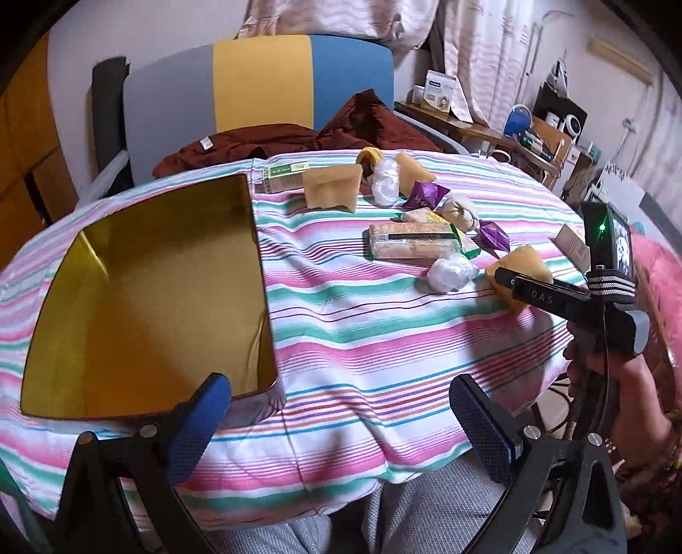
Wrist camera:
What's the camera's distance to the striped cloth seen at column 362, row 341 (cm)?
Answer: Approx. 22.0 cm
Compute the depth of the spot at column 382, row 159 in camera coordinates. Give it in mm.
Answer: Approx. 356 mm
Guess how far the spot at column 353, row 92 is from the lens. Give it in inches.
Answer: Approx. 32.7 in
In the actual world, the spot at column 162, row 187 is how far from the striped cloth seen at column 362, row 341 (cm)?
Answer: Approx. 45.9 cm
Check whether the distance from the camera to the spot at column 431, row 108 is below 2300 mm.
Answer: Yes
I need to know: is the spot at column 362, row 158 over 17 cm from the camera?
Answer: Yes
